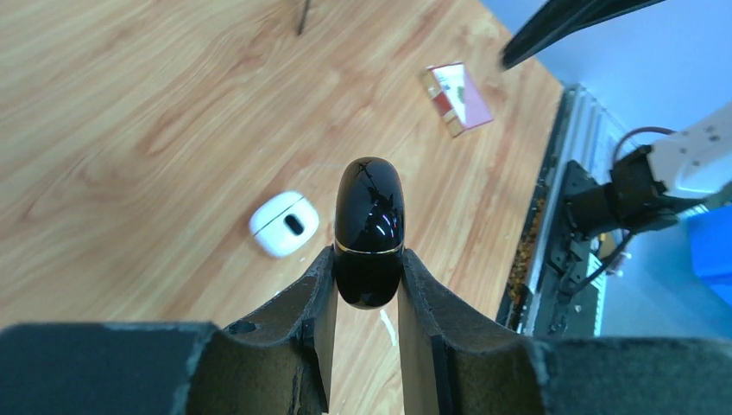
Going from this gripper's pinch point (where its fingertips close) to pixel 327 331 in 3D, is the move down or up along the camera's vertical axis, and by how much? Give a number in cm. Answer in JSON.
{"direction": "down", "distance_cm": 1.8}

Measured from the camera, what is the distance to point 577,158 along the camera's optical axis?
0.601m

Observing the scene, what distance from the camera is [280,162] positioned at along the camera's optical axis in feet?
1.118

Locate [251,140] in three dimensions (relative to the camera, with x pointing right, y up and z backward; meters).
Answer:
(-0.109, 0.063, -0.334)

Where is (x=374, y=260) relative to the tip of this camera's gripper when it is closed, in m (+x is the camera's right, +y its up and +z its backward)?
(0.002, 0.003, 0.039)

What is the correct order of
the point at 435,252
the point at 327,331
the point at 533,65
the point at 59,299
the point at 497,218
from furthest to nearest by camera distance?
1. the point at 533,65
2. the point at 497,218
3. the point at 435,252
4. the point at 59,299
5. the point at 327,331

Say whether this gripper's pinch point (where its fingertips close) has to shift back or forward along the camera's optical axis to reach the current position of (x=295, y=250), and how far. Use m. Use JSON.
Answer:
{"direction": "forward", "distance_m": 0.156}

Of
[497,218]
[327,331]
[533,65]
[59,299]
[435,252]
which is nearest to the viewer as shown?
[327,331]

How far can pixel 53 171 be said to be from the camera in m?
0.254

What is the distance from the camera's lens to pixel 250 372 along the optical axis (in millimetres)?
46

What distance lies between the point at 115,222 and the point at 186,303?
0.249 ft

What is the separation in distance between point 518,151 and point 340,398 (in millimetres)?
401

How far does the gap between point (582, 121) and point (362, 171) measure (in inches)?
25.72

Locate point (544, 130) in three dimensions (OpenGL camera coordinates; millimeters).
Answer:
(268, 126, -581)

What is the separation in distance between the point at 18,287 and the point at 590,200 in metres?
0.575

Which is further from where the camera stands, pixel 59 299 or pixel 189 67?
pixel 189 67

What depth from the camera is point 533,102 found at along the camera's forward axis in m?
0.591

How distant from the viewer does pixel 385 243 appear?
4.39 inches

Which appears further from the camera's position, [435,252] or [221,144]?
[435,252]

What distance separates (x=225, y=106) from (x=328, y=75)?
12.1 cm

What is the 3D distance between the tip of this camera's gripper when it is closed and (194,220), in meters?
0.196

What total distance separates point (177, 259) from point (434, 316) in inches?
9.70

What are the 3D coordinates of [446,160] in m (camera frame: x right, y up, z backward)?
(0.089, 0.061, -0.448)

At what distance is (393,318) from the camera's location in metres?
0.345

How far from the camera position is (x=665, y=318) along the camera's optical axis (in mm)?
571

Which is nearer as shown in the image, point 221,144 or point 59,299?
point 59,299

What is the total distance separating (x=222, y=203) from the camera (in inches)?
11.93
